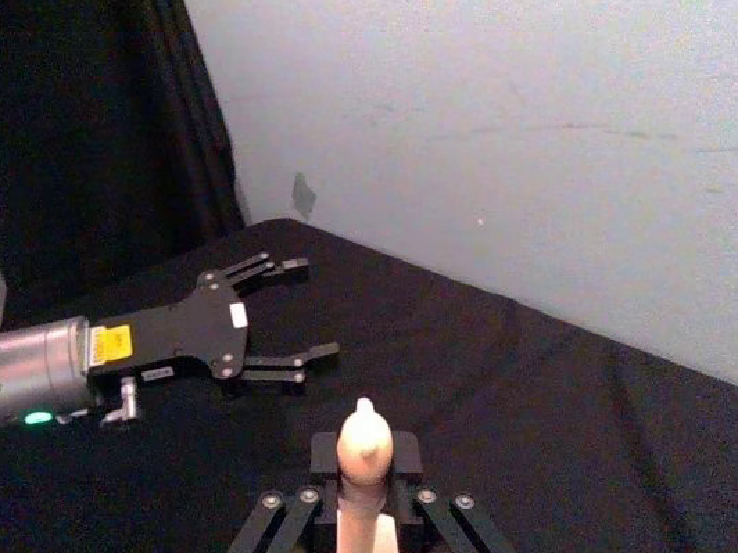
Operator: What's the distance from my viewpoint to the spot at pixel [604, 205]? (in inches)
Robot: Close to 17.1 in.
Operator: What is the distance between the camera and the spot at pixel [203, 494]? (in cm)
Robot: 38.6 cm, roughly.
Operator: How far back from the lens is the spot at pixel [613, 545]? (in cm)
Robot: Roughly 31.1 cm.
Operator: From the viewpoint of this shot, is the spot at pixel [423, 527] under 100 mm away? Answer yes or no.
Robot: No
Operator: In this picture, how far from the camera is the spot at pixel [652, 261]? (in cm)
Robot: About 42.3 cm.
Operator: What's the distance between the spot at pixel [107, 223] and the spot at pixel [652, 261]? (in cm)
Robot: approx 79.6 cm
